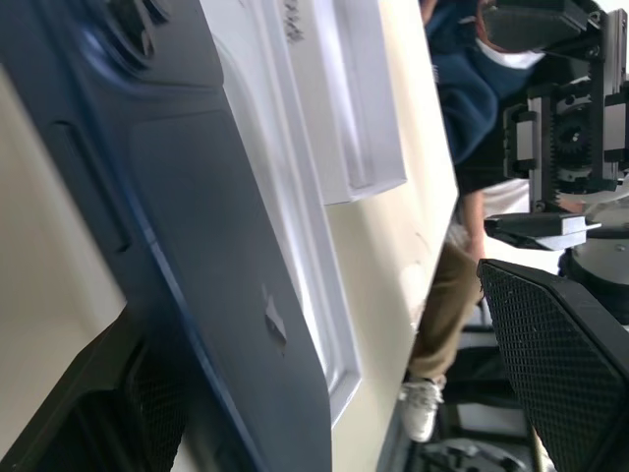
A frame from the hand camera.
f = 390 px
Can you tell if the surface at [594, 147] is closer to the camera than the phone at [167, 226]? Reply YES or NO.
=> NO
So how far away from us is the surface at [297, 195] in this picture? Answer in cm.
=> 17.4 centimetres
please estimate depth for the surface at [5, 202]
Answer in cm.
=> 7.7 centimetres
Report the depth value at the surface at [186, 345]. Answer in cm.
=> 6.4 centimetres
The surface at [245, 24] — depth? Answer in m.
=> 0.148 metres
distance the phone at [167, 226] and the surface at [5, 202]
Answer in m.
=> 0.043 metres
